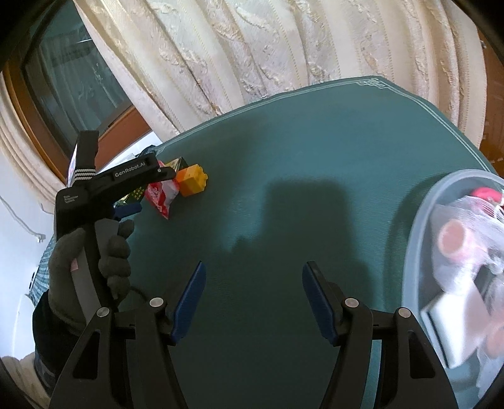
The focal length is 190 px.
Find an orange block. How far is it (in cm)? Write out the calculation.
Position in the image: (191, 179)
Opposite edges: (188, 167), (196, 193)
Size in the image = sqrt((196 - 188)^2 + (193 - 167)^2) = 27 px
True size ≈ 4.2 cm
Distance = focal length * true size / size in the image = 190 * 4.2 / 27 = 29.6 cm
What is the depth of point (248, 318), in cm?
14.8
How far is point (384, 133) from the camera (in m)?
0.219
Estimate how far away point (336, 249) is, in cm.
15.7
